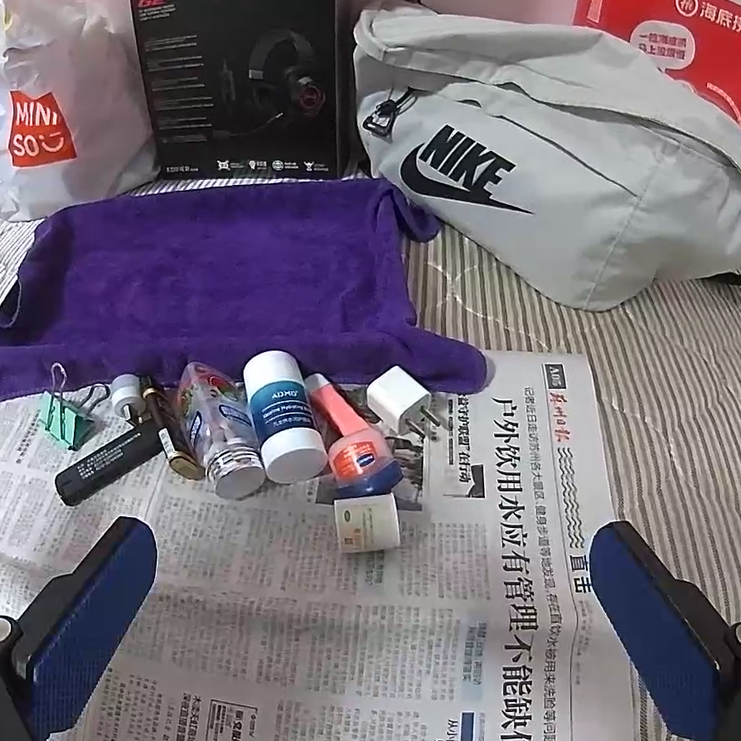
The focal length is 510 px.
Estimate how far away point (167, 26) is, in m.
0.386
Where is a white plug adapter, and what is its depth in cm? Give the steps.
Location: (401, 402)
Endpoints: (377, 378), (430, 431)
Span in pixels = sqrt((430 - 377)**2 + (431 - 378)**2) = 75 px
Real span ~ 4.8 cm
Depth = focal length * real span / span in pixels = 510 * 4.8 / 75 = 32.6 cm
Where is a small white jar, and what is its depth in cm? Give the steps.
Location: (365, 522)
Endpoints: (336, 528), (399, 521)
Span in pixels = sqrt((399 - 336)**2 + (528 - 521)**2) = 63 px
Real span ~ 3.1 cm
Depth = focal length * real span / span in pixels = 510 * 3.1 / 63 = 25.1 cm
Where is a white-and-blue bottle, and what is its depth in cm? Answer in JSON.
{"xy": [285, 418], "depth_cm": 27.7}
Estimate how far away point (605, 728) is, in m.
0.190
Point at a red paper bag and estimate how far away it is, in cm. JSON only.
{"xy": [687, 37], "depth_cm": 33.7}
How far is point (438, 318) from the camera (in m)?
0.381
